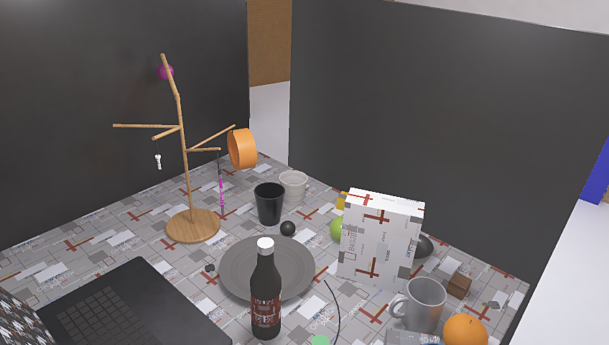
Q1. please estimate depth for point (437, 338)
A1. 0.782 m.

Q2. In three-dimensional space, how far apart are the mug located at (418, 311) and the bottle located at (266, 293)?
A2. 0.313 m.

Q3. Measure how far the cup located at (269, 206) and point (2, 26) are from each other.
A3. 0.703 m.

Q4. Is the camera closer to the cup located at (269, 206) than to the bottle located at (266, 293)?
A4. Nope.

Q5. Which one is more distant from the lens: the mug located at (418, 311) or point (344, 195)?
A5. Point (344, 195).

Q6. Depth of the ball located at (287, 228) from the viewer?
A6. 1.065 m.

